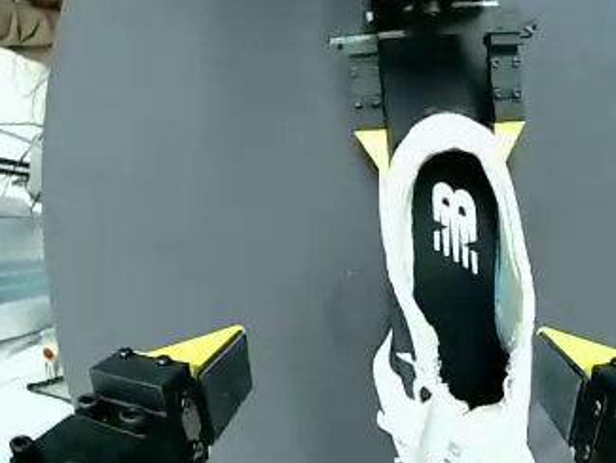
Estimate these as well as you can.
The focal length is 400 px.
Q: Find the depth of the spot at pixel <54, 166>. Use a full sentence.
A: The spot at pixel <54, 166> is at a depth of 385 millimeters.
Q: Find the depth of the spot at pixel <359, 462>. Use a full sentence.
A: The spot at pixel <359, 462> is at a depth of 306 millimeters.
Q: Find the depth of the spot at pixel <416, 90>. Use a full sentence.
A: The spot at pixel <416, 90> is at a depth of 286 millimeters.
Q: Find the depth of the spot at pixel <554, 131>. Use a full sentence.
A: The spot at pixel <554, 131> is at a depth of 259 millimeters.
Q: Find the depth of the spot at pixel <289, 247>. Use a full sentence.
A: The spot at pixel <289, 247> is at a depth of 315 millimeters.
